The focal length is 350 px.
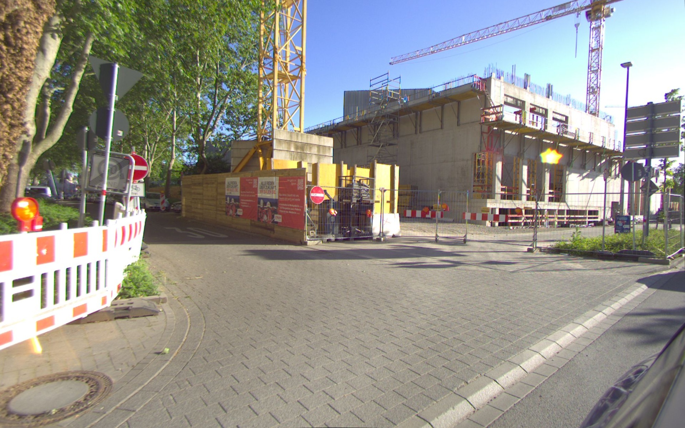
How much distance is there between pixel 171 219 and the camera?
63.5 ft

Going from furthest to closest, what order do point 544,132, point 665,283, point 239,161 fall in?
point 544,132
point 239,161
point 665,283

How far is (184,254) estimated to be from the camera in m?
8.57

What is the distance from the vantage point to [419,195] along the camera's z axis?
33234mm

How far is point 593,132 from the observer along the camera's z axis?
33360 mm

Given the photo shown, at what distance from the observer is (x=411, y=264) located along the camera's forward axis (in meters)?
8.53

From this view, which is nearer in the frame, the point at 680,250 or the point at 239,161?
the point at 680,250

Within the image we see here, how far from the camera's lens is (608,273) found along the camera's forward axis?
8379mm

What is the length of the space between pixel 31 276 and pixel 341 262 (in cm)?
565

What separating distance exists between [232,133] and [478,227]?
2108 centimetres

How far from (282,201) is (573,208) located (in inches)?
1515

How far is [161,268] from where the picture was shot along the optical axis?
6905mm

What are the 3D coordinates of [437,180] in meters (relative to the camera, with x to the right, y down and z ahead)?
(8.89, -2.49, 31.45)

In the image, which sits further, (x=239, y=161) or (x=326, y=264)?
(x=239, y=161)

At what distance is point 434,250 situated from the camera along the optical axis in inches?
437

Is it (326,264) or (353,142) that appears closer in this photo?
(326,264)

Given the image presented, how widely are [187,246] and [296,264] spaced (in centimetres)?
371

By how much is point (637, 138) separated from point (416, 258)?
12681 millimetres

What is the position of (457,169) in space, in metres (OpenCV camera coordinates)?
(10.02, -3.24, 29.80)

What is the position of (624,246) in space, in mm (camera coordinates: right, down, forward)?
(9589, 1173, 11828)

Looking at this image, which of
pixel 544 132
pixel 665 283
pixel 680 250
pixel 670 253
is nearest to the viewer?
pixel 665 283

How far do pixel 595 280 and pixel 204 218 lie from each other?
17.3 meters

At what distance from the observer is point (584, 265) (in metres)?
9.37
